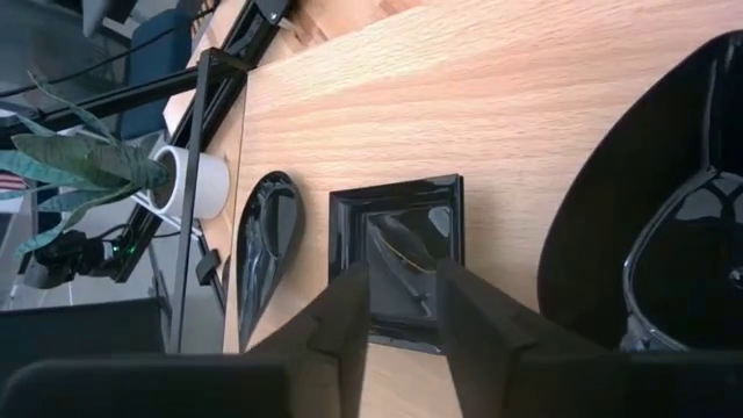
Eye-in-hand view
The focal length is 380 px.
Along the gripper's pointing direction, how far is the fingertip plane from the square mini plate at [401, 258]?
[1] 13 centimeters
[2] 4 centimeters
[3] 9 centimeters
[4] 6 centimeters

2

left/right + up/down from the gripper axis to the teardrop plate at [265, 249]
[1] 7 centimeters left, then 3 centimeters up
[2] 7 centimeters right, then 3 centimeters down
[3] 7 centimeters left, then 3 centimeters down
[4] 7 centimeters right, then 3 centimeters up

3

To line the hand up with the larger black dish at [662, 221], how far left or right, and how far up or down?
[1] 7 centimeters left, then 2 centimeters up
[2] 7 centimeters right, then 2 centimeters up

2

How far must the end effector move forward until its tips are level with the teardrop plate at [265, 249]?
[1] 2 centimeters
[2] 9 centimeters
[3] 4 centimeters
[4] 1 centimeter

2

